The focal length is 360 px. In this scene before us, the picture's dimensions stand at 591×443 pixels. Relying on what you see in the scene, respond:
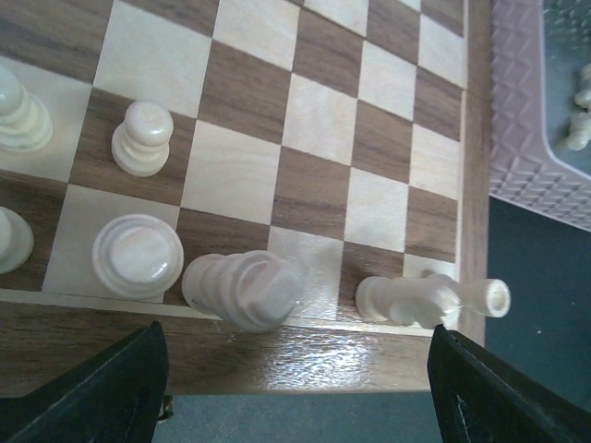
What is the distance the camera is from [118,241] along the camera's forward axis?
0.060 meters

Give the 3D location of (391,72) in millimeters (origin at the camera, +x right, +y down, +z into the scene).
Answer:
(42, -67, 159)

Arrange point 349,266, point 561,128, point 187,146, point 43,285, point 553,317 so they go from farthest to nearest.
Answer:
point 561,128 > point 553,317 > point 349,266 > point 187,146 > point 43,285

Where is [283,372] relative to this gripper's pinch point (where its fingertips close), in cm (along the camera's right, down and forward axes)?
(-0.5, 1.6, 2.5)

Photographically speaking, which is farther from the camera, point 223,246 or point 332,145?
point 332,145

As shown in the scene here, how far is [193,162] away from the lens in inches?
4.51

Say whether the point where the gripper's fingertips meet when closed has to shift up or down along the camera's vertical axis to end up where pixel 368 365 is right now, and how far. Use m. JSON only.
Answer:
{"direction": "down", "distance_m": 0.020}

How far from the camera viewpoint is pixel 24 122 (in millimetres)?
84

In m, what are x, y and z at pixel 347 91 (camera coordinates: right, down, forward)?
(0.020, -0.054, 0.146)

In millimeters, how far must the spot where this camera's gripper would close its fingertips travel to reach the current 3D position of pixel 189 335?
35

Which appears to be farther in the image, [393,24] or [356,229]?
[393,24]

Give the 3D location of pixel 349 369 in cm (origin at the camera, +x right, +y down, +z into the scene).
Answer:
(1.9, 5.3, 13.2)

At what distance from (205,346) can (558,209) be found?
0.232 metres

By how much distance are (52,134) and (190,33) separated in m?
0.054

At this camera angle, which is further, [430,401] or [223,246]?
[430,401]

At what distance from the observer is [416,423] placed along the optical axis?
0.173 metres

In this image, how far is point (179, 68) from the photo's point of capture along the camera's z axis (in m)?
0.116

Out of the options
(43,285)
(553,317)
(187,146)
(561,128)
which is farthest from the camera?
(561,128)

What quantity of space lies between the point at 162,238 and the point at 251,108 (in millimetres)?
75

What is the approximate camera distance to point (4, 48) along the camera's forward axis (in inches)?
3.74

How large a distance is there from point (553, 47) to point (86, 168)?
0.327 metres

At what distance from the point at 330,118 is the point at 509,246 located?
153 millimetres

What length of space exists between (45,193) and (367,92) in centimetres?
12.1

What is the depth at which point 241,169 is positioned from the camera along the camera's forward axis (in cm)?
12.2

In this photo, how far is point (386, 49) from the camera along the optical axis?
0.159 m

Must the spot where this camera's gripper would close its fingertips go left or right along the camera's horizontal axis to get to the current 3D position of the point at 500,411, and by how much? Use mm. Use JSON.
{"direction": "right", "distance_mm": 35}

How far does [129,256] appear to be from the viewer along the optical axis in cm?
6.0
